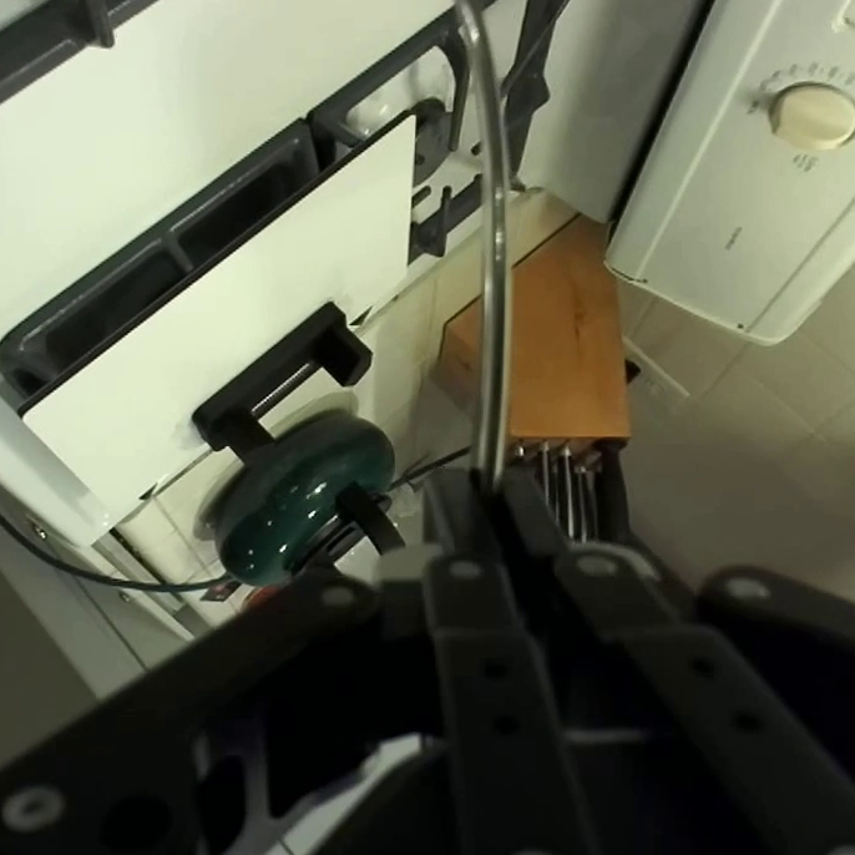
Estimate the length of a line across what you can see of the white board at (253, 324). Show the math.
True size ≈ 30.7 cm
Edge pixels: (70, 468), (411, 202)
Apparent size = √((411 − 70)² + (468 − 202)²) = 432 px
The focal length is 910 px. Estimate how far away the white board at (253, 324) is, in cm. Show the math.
Depth = focal length × true size ÷ apparent size = 910 × 30.7 ÷ 432 = 64.7 cm
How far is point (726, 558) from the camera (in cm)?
134.0
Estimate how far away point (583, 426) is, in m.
0.932
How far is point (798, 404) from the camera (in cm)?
98.4
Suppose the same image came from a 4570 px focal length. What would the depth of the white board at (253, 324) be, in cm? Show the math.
Depth = focal length × true size ÷ apparent size = 4570 × 30.7 ÷ 432 = 324.8 cm
